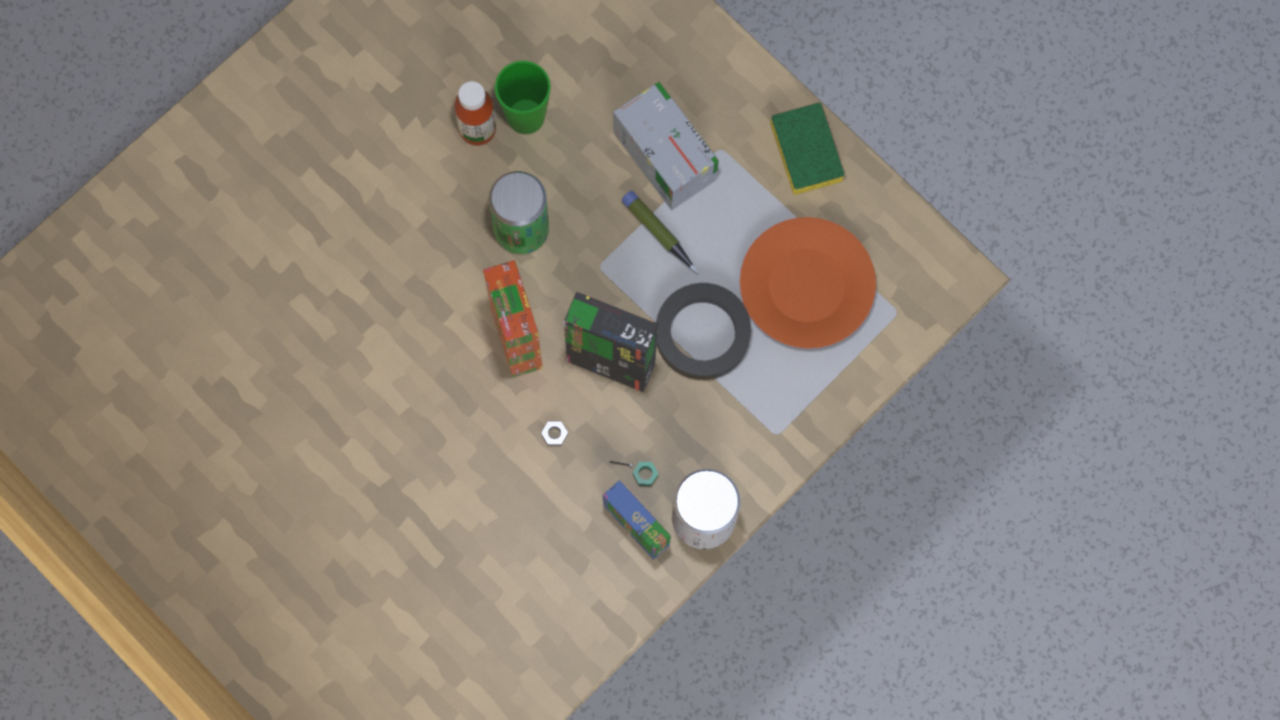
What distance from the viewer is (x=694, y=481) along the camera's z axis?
2557 mm

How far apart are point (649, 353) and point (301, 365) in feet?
1.414

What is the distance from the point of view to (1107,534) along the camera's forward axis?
3.415m

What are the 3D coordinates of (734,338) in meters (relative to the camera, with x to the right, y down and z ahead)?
(0.110, -0.025, 2.683)

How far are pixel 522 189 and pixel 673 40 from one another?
315mm

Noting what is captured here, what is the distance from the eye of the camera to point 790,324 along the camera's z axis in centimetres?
270.4

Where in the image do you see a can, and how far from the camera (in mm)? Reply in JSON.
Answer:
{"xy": [519, 212], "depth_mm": 2618}

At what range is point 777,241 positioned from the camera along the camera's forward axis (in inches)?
107.29

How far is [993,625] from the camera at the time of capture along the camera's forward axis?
338.1 centimetres

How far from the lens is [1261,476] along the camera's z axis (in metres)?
3.439

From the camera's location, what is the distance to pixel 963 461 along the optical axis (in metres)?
3.440

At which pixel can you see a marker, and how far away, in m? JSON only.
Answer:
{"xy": [656, 227], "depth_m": 2.720}

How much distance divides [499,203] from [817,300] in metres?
0.397

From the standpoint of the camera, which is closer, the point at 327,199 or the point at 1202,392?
the point at 327,199

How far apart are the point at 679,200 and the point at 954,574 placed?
3.081 ft

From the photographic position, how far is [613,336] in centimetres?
251.5

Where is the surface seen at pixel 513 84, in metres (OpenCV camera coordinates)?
(-0.150, -0.327, 2.728)

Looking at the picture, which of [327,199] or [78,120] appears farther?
[78,120]
